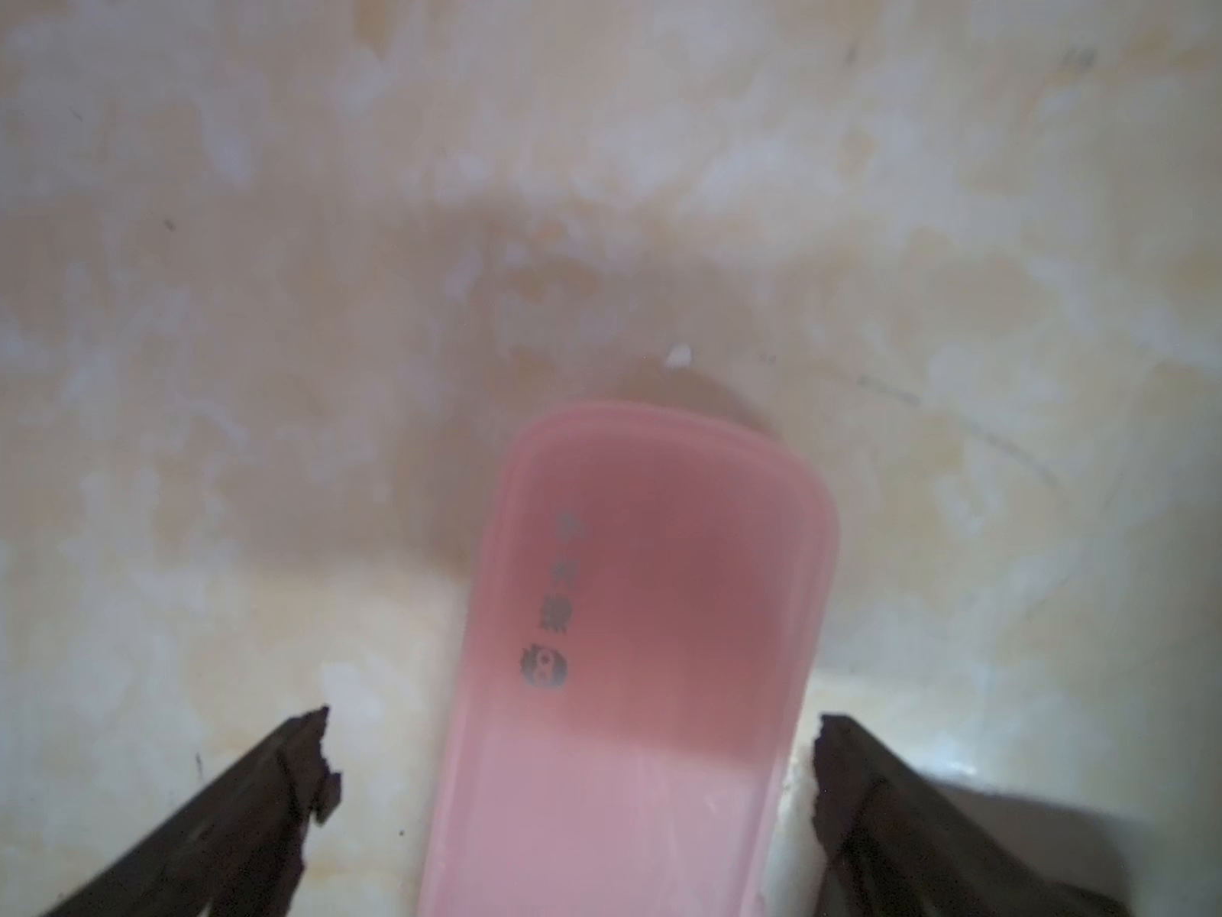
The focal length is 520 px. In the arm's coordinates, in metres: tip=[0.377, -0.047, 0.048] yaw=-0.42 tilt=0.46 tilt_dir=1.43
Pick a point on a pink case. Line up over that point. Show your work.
Pink case: at (632, 676)
Going straight down, the gripper lands at: (584, 660)
Offset right in the image: about 0.011 m
Offset up in the image: about -0.004 m
Image right, in the arm's axes = (cos(yaw), sin(yaw)) = (cos(-0.42), sin(-0.42)) = (0.913, -0.408)
Image up, in the arm's axes = (-sin(yaw), cos(yaw)) = (0.408, 0.913)
Move = offset right * image right + offset up * image up = 0.011 * (0.913, -0.408) + (-0.004) * (0.408, 0.913) = (0.008, -0.008) m
Goal = tip + move = (0.377, -0.047) + (0.008, -0.008) = (0.385, -0.055) m
Length of the move = sqrt(0.008^2 + (-0.008)^2) = 0.011 m
Lined up to begin with (within 0.02 m)? 0.011 < 0.02, so yes
